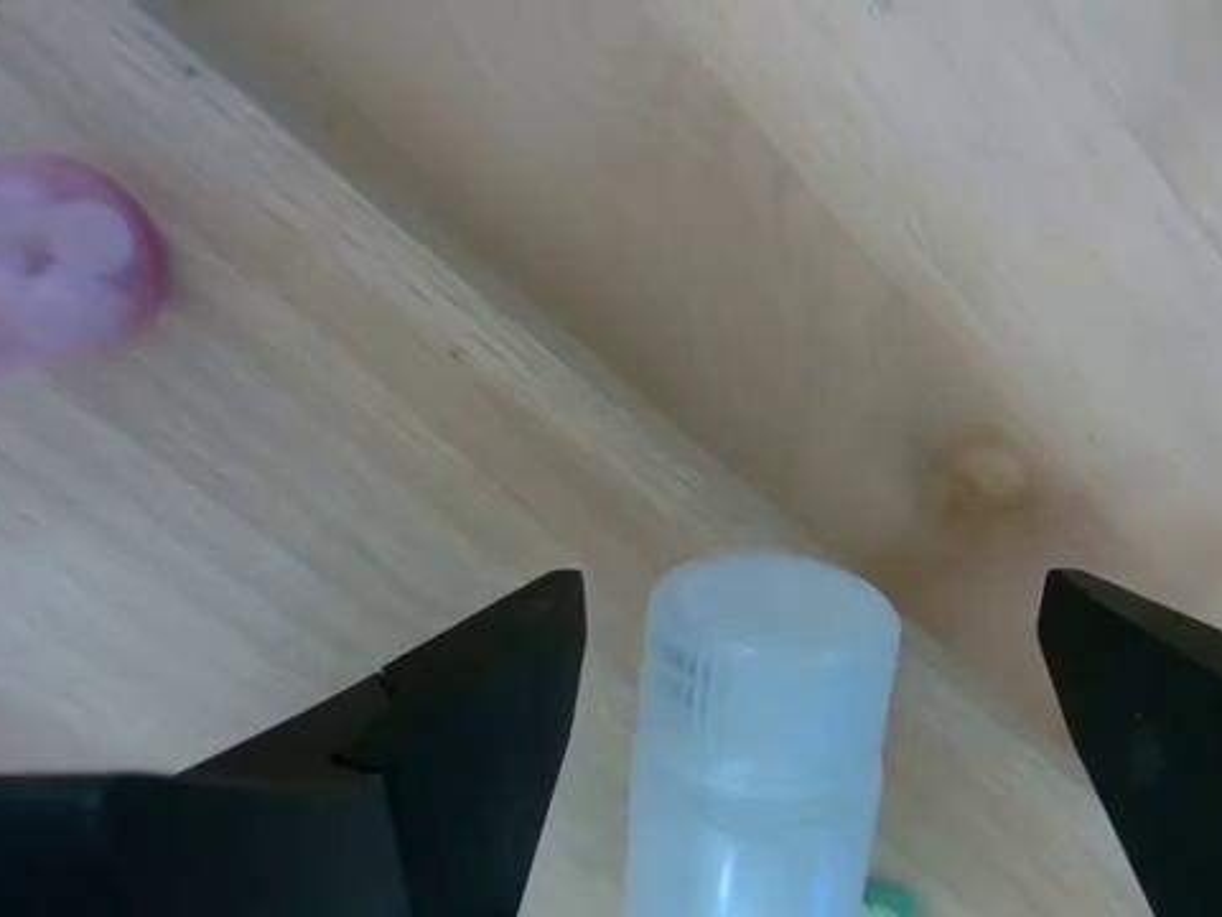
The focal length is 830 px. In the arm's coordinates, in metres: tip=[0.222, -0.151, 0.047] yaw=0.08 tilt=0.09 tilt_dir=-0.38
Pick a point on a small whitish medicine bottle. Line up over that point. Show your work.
Small whitish medicine bottle: pixel (772, 635)
Where the gripper would land: (801, 610)
Gap right in the image ≈ -0.006 m
Gap up in the image ≈ 0.004 m
Image right, in the arm's axes = (cos(yaw), sin(yaw)) = (cos(0.08), sin(0.08)) = (0.997, 0.080)
Image up, in the arm's axes = (-sin(yaw), cos(yaw)) = (-0.080, 0.997)
Move = gap right × image right + gap up × image up = -0.006 × (0.997, 0.080) + 0.004 × (-0.080, 0.997) = (-0.006, 0.004) m
Target = tip + move = (0.222, -0.151) + (-0.006, 0.004) = (0.216, -0.147) m
Length of the move = √((-0.006)² + 0.004²) = 0.007 m
Lined up to begin with (within 0.02 m)? 0.007 < 0.02, so yes
